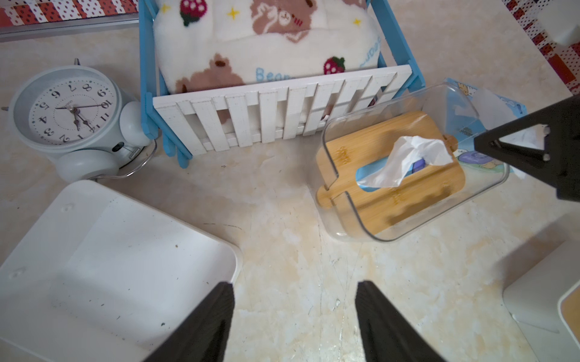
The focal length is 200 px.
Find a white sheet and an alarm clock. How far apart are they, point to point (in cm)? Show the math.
White sheet: pixel (408, 157), depth ≈ 22.0 cm
Alarm clock: pixel (66, 109), depth ≈ 22.8 cm
Gap in the image plane ≈ 38.3 cm
Depth gap = 22.8 - 22.0 = 0.8 cm
Distance = √(gap in the image plane² + depth gap²) = √(38.3² + 0.8²) = 38.3 cm
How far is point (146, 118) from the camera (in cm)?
18.0
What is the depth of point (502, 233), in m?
0.304
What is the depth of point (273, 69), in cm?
22.4
